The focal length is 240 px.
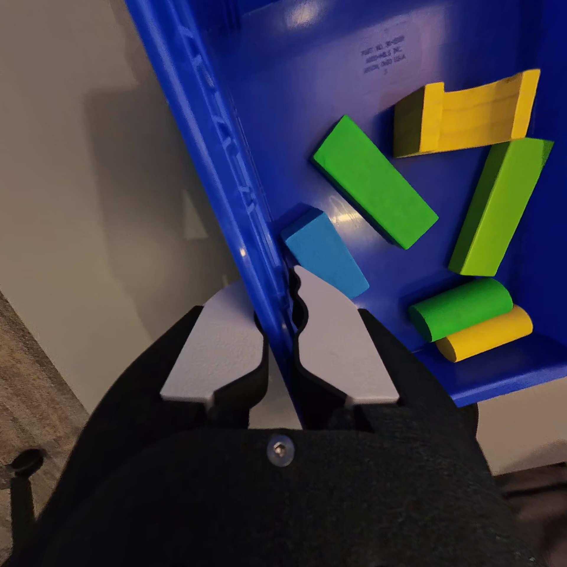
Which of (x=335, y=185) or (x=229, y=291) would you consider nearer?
(x=229, y=291)

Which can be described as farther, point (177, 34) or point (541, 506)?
point (541, 506)

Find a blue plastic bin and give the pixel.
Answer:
(233,159)

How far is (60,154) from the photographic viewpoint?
0.144m

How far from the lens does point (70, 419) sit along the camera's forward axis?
1.143 meters

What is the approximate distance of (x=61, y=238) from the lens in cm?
16.2

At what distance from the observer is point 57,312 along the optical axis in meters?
0.181

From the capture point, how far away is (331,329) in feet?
0.281

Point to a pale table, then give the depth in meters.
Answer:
(91, 184), 0.151 meters

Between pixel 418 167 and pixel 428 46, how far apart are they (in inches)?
2.51

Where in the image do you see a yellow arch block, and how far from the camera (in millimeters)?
(466, 116), 140 millimeters

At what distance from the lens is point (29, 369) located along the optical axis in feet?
3.361

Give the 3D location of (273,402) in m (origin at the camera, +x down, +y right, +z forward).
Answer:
(0.118, -0.010, 0.236)

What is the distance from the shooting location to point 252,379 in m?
0.069

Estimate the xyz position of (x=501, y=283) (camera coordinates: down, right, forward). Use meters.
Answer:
(0.000, 0.183, 0.200)

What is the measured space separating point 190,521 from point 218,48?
190mm

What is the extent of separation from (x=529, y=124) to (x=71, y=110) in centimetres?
28.3

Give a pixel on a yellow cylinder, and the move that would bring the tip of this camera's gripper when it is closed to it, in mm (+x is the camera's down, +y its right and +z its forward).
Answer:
(488, 334), offset (48, 161, 42)

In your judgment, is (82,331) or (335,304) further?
(82,331)

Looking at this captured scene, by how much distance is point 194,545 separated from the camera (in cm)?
3.8

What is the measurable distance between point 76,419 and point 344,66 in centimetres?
164.1

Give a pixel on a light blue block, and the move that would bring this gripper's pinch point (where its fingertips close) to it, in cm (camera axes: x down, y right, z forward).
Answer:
(325, 257), offset (-0.8, 2.7, 0.6)

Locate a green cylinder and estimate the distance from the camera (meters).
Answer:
(460, 309), 0.178 meters
